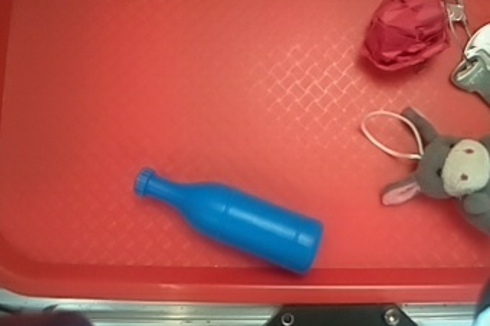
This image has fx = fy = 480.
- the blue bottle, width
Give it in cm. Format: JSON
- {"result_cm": 3.2}
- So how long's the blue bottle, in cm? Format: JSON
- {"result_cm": 11.2}
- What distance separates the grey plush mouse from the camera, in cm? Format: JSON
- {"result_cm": 25.8}
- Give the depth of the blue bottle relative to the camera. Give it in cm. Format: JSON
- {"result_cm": 26.3}
